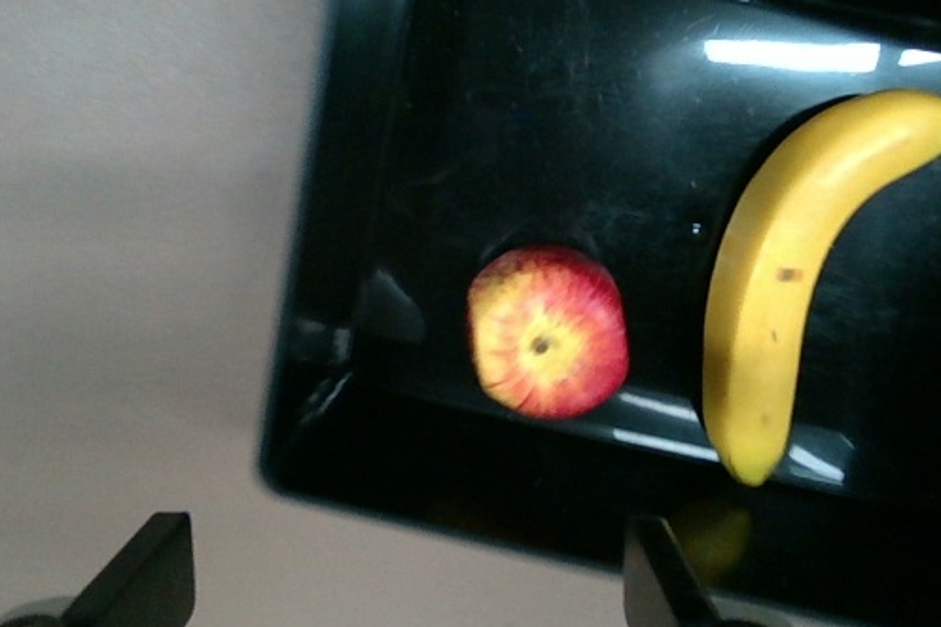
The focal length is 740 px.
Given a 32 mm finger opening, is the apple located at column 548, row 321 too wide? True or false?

True

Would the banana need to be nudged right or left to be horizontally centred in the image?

left

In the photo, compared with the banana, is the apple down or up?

down

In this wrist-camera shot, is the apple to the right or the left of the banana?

left

